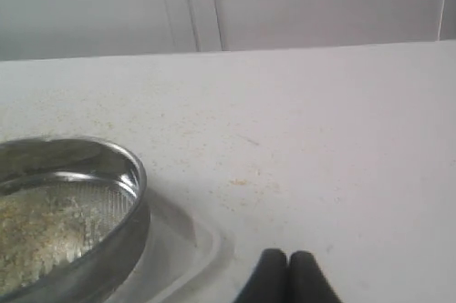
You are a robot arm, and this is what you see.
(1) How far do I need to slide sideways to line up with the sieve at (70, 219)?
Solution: left 17.3 centimetres
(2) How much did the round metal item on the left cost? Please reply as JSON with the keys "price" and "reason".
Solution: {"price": null, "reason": "The photo doesn't show what it cost, so I can't tell."}
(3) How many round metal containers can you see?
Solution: There is one round metal container, partly cut off at the left edge.
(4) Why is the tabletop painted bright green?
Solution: The tabletop isn't green; it's a whitish colour.
